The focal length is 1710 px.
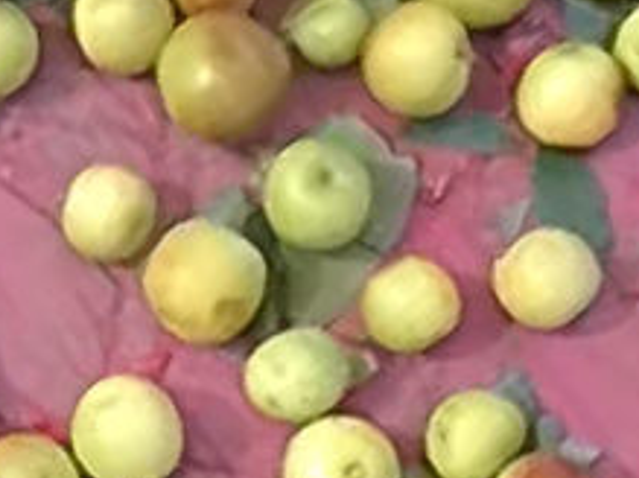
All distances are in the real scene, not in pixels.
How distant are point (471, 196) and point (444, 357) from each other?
5.6cm

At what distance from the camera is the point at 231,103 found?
534mm

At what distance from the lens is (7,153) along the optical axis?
0.55 metres

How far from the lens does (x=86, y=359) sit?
0.54 m

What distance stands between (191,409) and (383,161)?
10.3 cm

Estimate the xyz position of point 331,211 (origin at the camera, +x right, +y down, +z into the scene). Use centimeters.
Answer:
(0.3, -0.8, 52.3)

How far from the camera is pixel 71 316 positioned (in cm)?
53.9

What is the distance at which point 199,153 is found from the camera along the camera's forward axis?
0.56m

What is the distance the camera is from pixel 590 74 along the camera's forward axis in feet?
1.81

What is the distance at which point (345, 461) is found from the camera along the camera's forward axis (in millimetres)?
498

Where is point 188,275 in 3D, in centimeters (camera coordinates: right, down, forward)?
(-4.0, 1.1, 51.5)

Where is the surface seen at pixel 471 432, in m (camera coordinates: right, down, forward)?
(0.045, 0.058, 0.508)

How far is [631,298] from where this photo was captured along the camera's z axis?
55.6 cm

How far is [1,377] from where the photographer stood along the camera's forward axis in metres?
0.53
